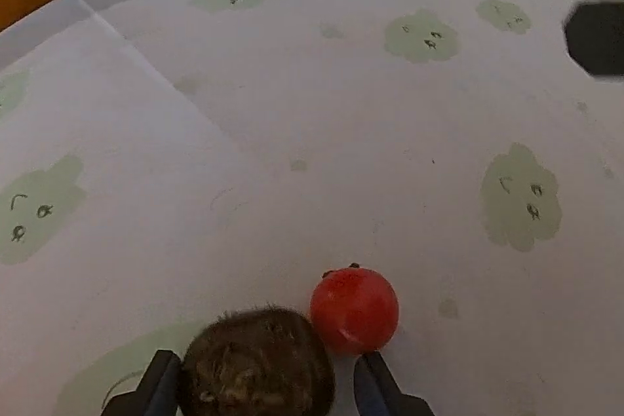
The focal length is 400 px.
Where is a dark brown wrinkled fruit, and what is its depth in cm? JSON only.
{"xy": [257, 380], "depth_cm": 10.3}
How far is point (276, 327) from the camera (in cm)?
11.4
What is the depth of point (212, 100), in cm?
18.0
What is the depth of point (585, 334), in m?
0.129
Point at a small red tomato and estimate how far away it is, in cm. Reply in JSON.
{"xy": [355, 311], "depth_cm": 11.3}
